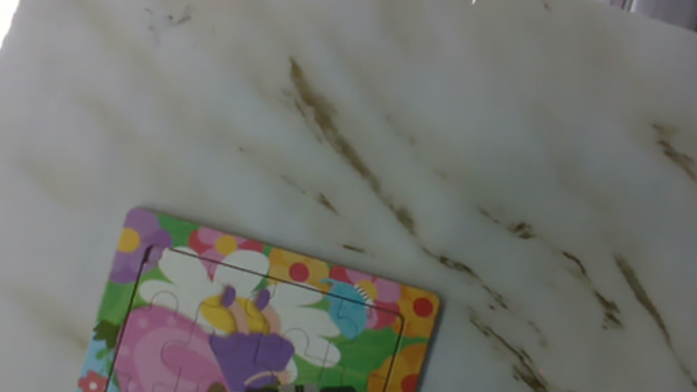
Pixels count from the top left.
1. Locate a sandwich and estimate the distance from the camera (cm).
No sandwich in view, so I can't say.
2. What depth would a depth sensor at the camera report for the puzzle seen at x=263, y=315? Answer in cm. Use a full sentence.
The picture puts the puzzle seen at x=263, y=315 at a depth of 30.3cm.
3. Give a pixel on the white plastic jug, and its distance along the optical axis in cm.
I don't see any white plastic jug in this image.
